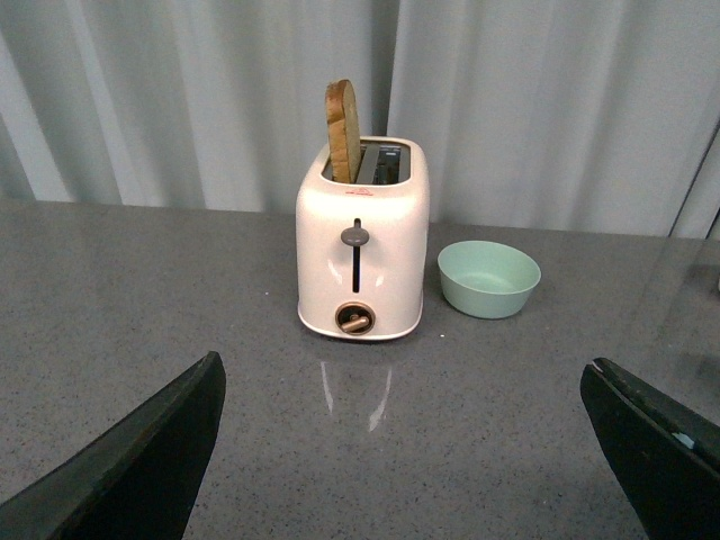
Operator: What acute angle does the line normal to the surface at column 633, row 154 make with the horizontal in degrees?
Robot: 4
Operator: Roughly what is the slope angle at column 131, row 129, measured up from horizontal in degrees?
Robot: 88
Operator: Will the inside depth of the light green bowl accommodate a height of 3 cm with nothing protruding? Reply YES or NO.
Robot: YES
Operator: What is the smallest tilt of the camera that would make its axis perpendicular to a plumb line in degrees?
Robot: 31
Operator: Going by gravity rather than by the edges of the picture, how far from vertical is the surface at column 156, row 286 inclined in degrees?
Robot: 90
